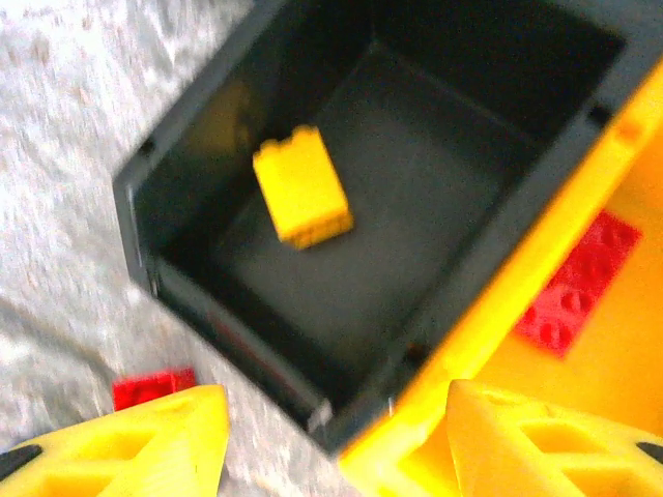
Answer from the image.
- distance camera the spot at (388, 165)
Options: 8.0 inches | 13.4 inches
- 8.0 inches
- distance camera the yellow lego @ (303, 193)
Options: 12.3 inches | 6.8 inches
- 6.8 inches
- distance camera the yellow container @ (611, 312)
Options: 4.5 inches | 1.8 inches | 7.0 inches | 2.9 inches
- 7.0 inches
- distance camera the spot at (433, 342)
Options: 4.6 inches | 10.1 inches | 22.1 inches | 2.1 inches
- 4.6 inches
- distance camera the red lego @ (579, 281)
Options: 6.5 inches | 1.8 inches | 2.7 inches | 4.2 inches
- 6.5 inches
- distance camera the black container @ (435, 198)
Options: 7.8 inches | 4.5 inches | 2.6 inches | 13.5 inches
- 7.8 inches
